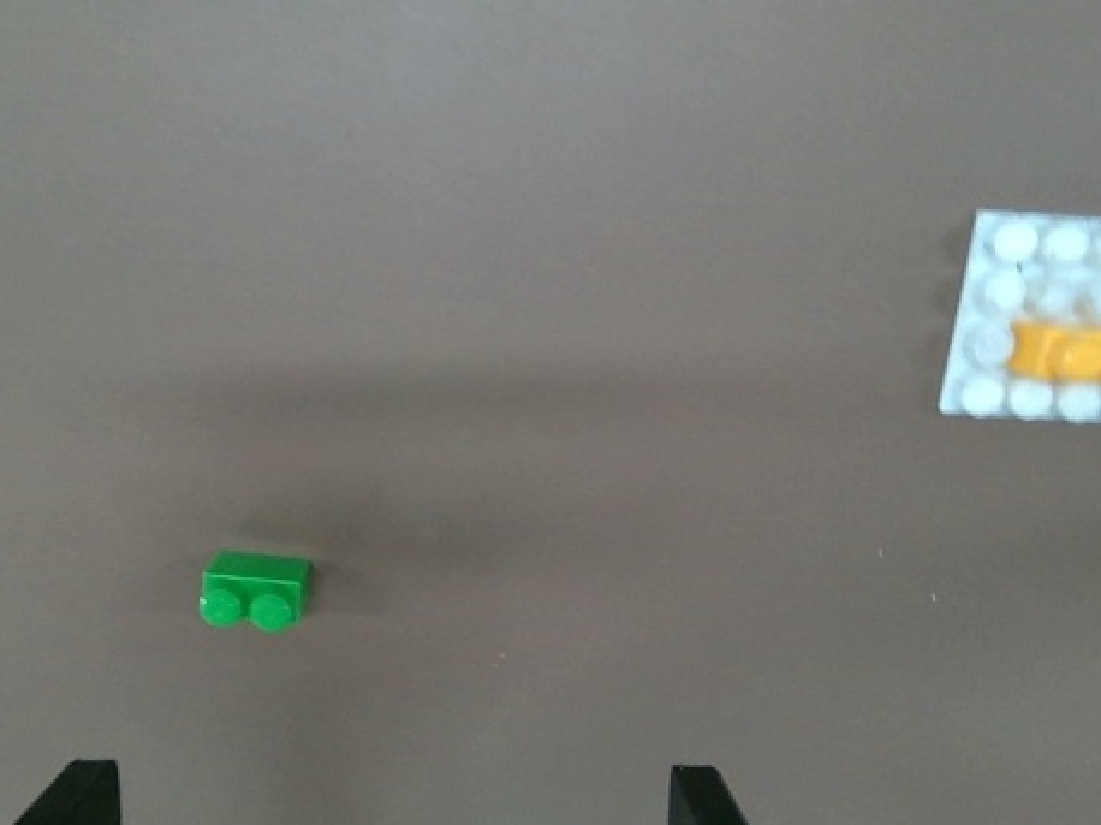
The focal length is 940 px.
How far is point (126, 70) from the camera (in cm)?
54.5
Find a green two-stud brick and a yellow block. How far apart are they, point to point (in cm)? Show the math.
Green two-stud brick: pixel (248, 585), depth: about 59.5 cm
Yellow block: pixel (1056, 352), depth: about 57.2 cm
Offset across the image: about 52.5 cm
Depth offset = 59.5 - 57.2 = 2.3 cm
Straight-line distance = sqrt(offset across the image^2 + depth offset^2) = sqrt(52.5^2 + 2.3^2) = 52.6 cm
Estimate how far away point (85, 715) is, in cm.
66.1
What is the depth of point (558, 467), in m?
0.613
